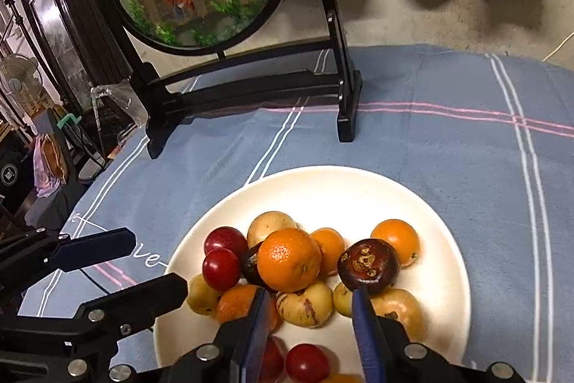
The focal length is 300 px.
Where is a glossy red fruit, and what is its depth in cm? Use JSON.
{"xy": [220, 271], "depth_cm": 21.3}
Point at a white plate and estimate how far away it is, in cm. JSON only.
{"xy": [351, 201], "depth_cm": 26.4}
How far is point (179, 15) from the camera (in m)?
0.308
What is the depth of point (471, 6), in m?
0.624
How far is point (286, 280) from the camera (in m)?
0.191
